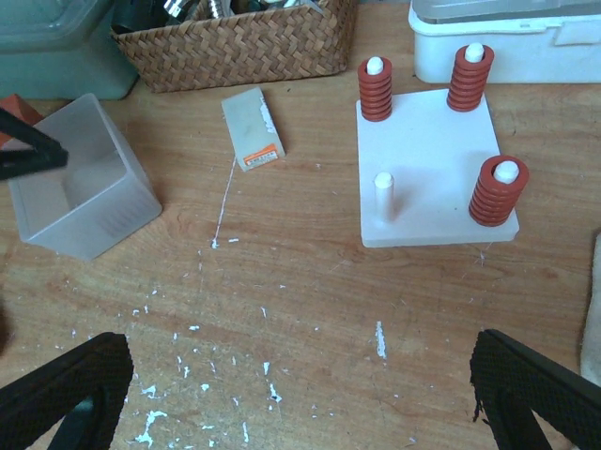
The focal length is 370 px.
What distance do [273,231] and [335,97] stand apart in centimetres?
17.1

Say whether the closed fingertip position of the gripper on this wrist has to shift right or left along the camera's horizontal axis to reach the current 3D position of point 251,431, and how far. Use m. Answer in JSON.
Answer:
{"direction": "left", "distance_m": 0.035}

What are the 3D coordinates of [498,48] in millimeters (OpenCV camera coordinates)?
(179, -156, 322)

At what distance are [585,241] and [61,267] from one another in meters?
0.476

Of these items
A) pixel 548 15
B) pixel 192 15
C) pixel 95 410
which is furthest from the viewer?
pixel 192 15

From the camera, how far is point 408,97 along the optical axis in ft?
1.183

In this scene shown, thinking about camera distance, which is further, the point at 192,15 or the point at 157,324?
the point at 192,15

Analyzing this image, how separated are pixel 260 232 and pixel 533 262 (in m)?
0.227

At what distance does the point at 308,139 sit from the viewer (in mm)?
383

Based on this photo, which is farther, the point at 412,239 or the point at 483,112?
the point at 483,112

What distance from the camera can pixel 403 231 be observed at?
0.296 metres

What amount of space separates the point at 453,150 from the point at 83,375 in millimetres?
321

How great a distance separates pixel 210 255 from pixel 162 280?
51 mm

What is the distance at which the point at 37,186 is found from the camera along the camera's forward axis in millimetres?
385

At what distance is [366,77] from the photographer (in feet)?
1.035

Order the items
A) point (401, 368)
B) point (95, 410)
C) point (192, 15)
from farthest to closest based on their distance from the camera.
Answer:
point (192, 15), point (401, 368), point (95, 410)

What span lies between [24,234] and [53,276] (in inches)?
3.02

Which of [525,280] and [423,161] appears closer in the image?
[525,280]

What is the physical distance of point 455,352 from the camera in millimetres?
260

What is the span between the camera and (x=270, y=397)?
273 mm

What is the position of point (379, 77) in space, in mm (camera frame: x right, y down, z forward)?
(71, -125, 311)

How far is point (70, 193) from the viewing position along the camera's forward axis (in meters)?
0.421

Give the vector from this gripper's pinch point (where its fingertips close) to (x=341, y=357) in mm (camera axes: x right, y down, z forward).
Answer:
(32, 69, 180)

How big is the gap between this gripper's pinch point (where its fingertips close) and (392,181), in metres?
0.182

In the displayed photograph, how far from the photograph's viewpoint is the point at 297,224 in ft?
1.108

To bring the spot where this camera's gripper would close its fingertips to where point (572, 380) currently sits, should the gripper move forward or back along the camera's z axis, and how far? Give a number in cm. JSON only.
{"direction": "back", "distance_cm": 3.1}

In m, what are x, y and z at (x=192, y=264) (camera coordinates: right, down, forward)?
(-0.098, 0.039, 0.341)
